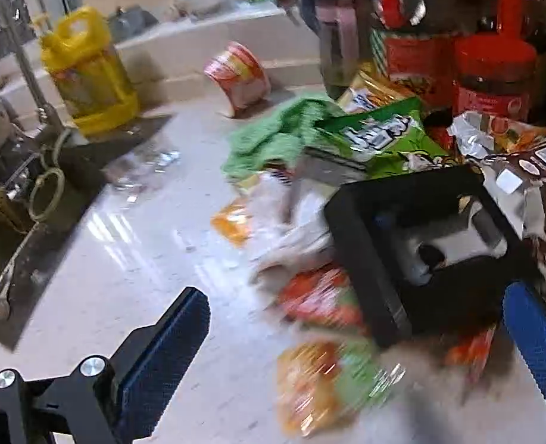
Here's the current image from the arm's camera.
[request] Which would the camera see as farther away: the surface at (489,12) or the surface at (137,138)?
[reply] The surface at (137,138).
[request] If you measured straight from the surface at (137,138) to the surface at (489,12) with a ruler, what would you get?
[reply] 53.1 cm.
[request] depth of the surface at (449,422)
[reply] 17.5 cm.
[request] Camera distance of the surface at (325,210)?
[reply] 20.8 cm.
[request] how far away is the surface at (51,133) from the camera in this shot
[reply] 64.2 cm.
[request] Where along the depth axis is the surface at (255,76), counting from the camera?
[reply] 46.8 cm.
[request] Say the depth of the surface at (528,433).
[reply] 15.0 cm.
